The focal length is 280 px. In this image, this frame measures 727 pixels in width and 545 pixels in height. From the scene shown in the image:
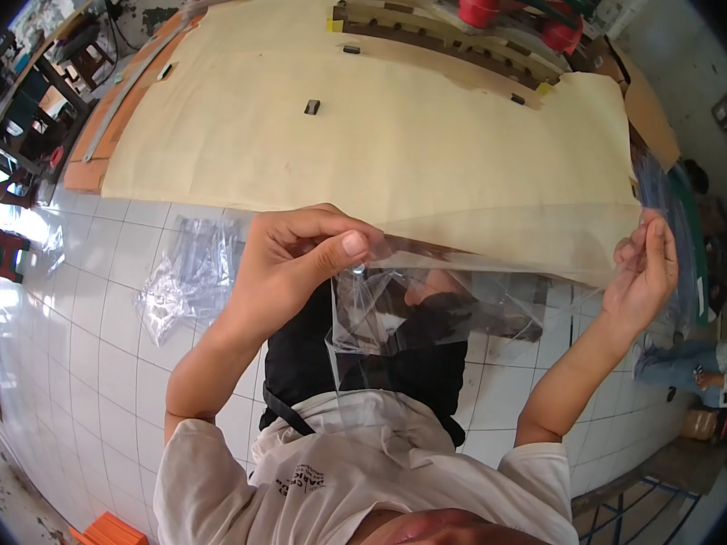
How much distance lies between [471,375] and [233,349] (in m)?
1.15

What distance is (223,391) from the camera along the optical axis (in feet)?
0.91

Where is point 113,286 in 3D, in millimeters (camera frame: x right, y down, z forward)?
(-1335, 63, 1059)

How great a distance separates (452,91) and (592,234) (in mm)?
284

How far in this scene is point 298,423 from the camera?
400mm

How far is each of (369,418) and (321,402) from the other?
90 mm

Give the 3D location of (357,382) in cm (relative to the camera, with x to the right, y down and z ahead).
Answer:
(-1.1, 18.8, 46.1)

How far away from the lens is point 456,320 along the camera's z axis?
1.410ft

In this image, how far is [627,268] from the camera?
17.1cm

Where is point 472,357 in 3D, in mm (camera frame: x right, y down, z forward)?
(474, 367, 1120)

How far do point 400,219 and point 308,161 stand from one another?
11.4cm

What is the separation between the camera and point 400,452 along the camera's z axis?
35.1cm

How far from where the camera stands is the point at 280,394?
0.47 meters

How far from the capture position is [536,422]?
308 millimetres

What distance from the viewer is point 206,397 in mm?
261

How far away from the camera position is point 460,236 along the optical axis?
0.28 m

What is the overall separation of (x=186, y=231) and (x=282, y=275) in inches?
46.37
